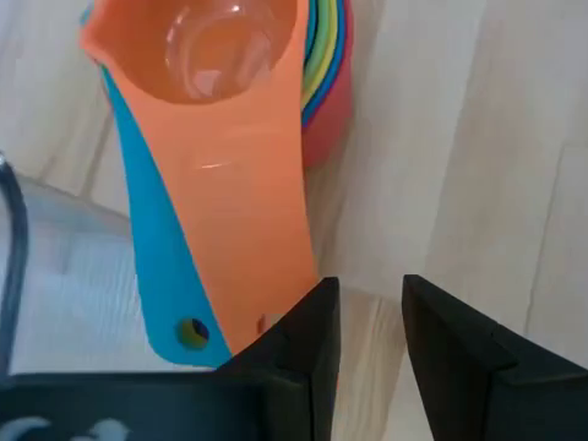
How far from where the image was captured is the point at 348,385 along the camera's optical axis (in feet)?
0.520

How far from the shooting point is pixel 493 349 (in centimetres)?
6.1

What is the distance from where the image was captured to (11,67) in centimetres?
21.2

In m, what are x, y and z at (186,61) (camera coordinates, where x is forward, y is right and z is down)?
(0.126, -0.033, -0.049)

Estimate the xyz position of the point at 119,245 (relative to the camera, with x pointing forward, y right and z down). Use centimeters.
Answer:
(18.7, -7.8, 1.1)

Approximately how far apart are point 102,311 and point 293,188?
0.128 m

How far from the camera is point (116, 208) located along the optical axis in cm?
19.0

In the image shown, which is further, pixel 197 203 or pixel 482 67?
pixel 482 67

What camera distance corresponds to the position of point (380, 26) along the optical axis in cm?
17.4

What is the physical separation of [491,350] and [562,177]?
0.124 metres

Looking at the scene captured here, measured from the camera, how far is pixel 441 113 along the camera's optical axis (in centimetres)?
16.4

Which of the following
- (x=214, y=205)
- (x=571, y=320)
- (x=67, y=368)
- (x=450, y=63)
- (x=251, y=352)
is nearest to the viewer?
(x=251, y=352)

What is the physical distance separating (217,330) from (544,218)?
13.1cm

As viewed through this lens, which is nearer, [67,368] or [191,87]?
[191,87]

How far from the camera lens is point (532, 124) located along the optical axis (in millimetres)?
155

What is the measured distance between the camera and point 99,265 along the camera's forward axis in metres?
0.188

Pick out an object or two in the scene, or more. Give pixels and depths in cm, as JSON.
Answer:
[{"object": "orange handle", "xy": [287, 288], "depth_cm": 10.6}]

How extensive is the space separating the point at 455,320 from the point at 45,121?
0.210 m
